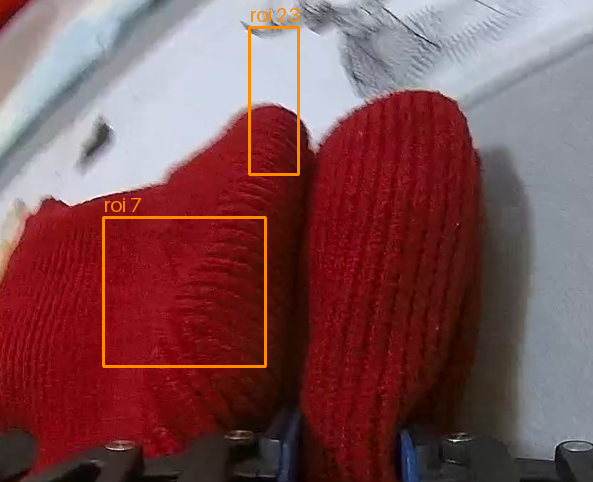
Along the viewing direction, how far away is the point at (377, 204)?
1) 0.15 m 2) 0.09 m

1

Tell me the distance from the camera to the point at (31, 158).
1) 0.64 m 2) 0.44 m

1

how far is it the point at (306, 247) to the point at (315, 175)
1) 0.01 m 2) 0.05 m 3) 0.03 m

3

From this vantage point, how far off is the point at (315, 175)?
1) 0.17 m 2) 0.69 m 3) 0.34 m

1

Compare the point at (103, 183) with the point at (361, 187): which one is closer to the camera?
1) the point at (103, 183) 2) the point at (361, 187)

2

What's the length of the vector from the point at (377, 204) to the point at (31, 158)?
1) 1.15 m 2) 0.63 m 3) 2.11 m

2

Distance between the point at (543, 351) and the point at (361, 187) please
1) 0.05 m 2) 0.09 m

2

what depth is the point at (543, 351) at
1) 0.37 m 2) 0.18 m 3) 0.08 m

2

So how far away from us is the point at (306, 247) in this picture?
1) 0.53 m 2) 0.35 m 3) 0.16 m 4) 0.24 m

3

